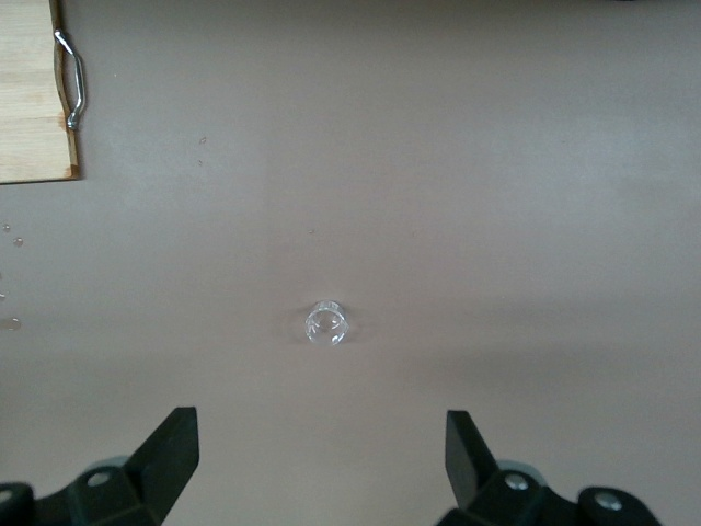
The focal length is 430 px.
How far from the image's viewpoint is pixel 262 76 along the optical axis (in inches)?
20.87

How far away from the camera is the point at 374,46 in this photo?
0.528 metres

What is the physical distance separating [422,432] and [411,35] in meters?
0.524

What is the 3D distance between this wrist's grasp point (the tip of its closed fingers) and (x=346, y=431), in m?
0.456

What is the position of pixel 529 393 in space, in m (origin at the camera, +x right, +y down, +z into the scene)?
(0.244, 0.179, 0.584)

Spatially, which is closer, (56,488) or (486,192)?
(486,192)

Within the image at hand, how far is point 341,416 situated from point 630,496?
516 millimetres

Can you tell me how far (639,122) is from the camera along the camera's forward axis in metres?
0.544

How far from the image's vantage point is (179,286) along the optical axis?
0.559 m

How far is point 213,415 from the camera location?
58.1 cm

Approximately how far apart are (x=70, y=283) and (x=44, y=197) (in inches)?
4.52

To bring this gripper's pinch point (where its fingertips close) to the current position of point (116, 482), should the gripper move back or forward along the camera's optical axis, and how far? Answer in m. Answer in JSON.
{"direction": "back", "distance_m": 0.055}

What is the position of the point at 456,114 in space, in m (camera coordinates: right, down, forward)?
(0.131, -0.192, 0.539)

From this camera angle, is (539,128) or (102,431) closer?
(539,128)

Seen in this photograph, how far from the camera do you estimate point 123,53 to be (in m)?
0.524

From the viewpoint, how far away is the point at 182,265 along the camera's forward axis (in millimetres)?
556

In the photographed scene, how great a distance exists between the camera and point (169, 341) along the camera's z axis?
568 mm

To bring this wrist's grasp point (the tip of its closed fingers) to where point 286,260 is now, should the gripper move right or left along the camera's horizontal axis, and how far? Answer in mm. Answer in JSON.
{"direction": "left", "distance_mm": 77}

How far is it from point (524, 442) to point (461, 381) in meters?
0.128

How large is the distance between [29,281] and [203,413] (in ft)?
0.949

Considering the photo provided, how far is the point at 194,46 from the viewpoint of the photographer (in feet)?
1.722

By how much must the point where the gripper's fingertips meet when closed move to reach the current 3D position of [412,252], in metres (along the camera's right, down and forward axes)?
(0.088, -0.076, 0.395)

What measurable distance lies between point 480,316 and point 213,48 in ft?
1.596

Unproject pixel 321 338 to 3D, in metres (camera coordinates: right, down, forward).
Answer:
(-0.043, 0.098, 0.570)
